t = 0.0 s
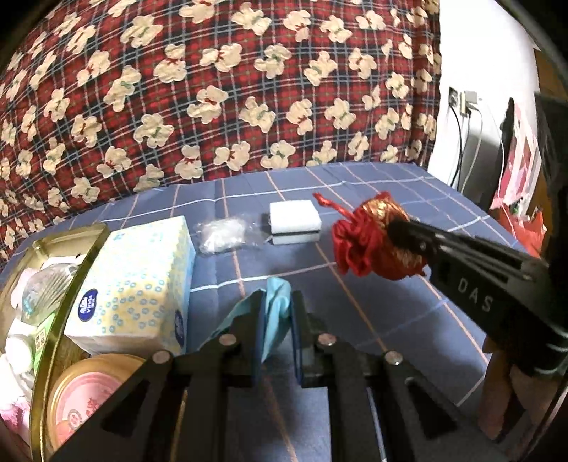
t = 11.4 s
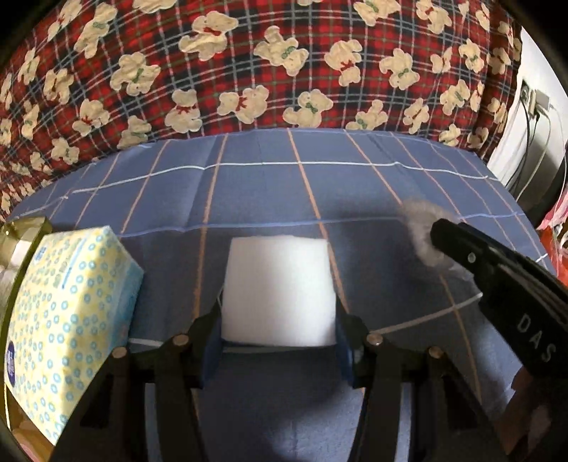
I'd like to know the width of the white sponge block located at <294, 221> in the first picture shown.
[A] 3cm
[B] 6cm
B
